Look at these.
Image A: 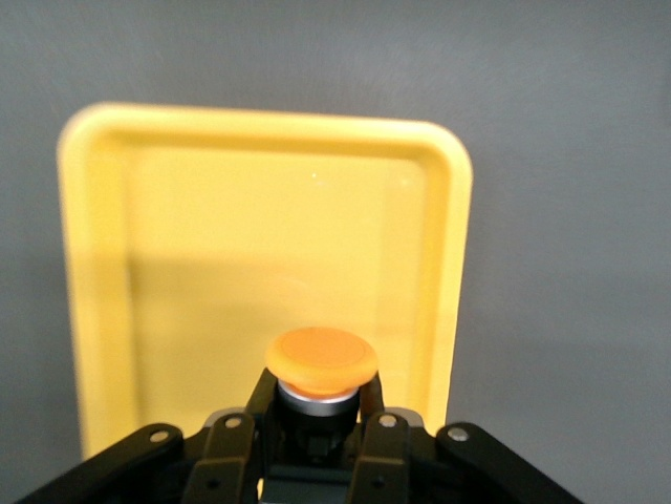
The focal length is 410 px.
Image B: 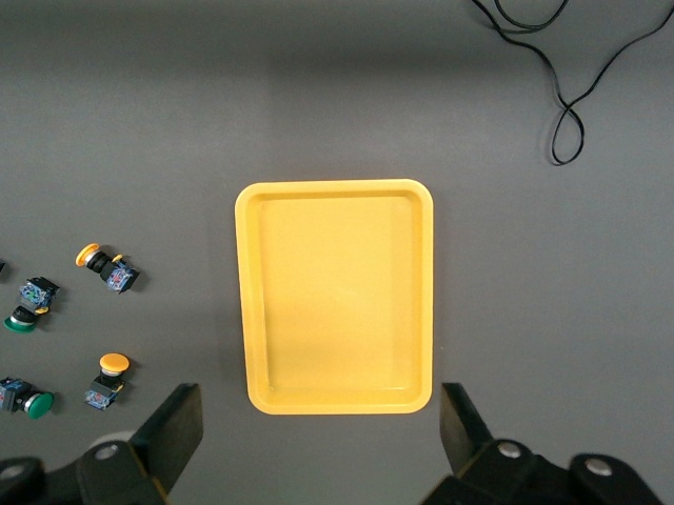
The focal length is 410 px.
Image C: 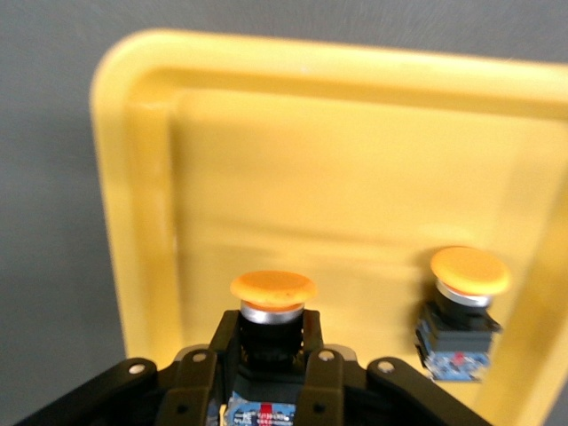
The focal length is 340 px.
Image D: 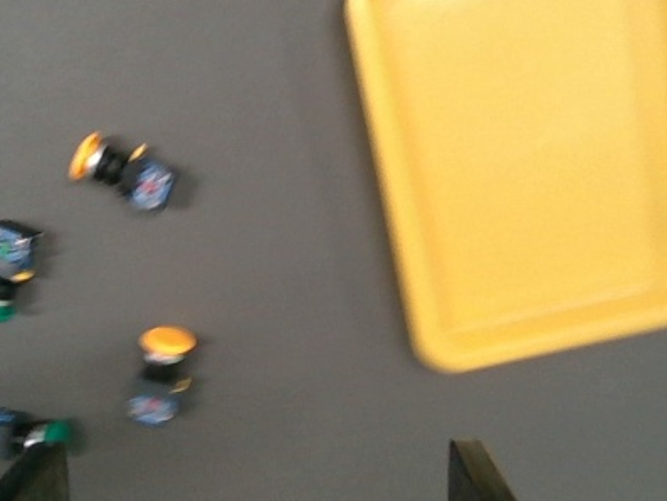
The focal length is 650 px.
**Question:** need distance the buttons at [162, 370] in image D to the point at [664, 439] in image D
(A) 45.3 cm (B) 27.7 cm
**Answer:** (A)

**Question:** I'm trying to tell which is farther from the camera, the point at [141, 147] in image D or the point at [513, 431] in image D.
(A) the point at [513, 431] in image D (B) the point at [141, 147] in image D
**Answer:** (A)

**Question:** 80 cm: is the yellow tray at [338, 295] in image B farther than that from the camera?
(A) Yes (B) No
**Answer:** (B)

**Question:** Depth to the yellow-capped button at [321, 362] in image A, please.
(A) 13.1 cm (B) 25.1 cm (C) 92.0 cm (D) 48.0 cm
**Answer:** (A)

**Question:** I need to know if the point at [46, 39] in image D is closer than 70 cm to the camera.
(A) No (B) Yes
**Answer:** (B)

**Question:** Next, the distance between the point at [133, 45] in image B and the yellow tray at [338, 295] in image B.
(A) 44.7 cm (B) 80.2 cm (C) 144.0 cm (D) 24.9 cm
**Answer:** (A)

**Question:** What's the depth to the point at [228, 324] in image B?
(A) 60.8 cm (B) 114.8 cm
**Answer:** (A)

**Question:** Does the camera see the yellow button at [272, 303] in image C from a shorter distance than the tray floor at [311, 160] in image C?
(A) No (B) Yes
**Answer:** (B)

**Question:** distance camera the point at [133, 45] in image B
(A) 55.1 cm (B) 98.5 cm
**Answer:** (A)

